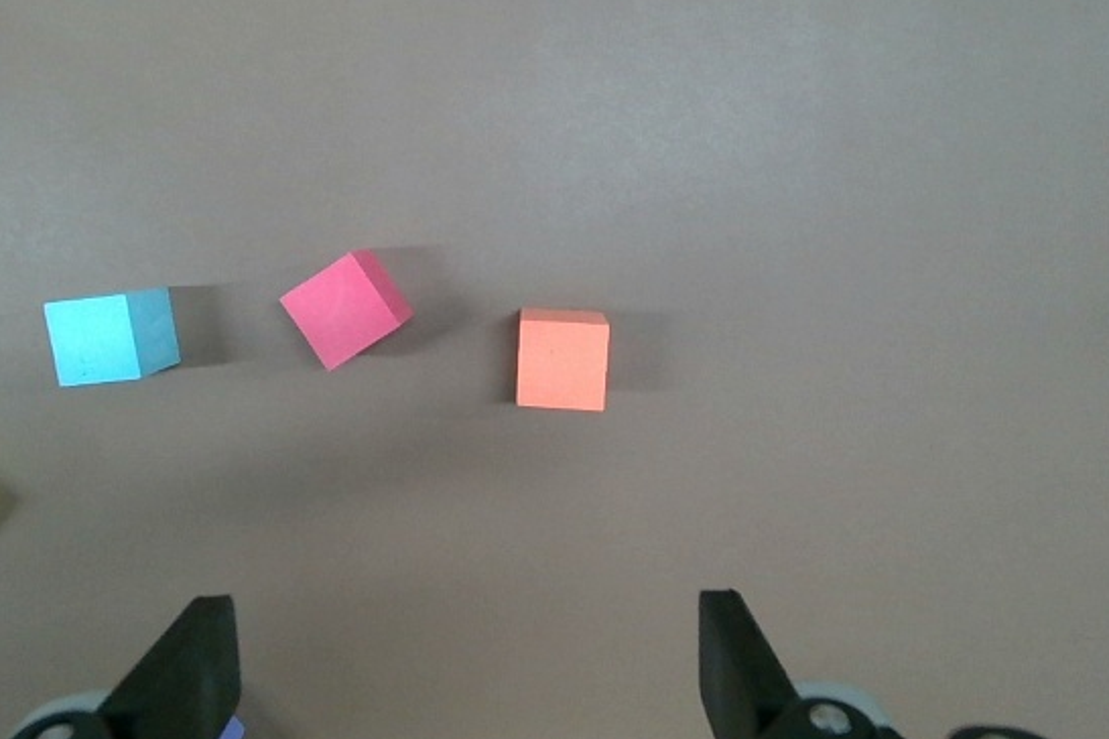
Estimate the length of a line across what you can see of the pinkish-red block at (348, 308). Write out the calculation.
Actual span ~ 5.8 cm
Opposite edges: (323, 271), (372, 344)
Apparent span = sqrt((372 - 323)**2 + (344 - 271)**2) = 88 px
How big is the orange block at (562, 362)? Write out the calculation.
Actual span ~ 6.6 cm
Opposite edges: (560, 409), (565, 312)
Apparent span = sqrt((565 - 560)**2 + (409 - 312)**2) = 97 px
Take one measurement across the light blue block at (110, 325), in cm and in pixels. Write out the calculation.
Actual span ~ 5.8 cm
Opposite edges: (107, 296), (118, 381)
Apparent span = sqrt((118 - 107)**2 + (381 - 296)**2) = 86 px
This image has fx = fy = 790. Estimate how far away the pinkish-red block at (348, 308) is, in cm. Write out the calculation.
Depth = focal length * actual span / apparent span = 790 * 5.8 / 88 = 52.1 cm
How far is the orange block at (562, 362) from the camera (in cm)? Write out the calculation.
Depth = focal length * actual span / apparent span = 790 * 6.6 / 97 = 53.8 cm
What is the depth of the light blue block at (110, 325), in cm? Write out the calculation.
Depth = focal length * actual span / apparent span = 790 * 5.8 / 86 = 53.3 cm
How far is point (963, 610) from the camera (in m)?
0.60
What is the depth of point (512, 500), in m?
0.60
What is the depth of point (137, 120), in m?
0.57
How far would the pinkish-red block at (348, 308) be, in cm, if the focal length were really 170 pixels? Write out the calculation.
Depth = focal length * actual span / apparent span = 170 * 5.8 / 88 = 11.2 cm
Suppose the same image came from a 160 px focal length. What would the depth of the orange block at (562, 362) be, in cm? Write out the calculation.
Depth = focal length * actual span / apparent span = 160 * 6.6 / 97 = 10.9 cm
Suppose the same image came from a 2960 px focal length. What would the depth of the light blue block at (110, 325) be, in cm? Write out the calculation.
Depth = focal length * actual span / apparent span = 2960 * 5.8 / 86 = 199.6 cm
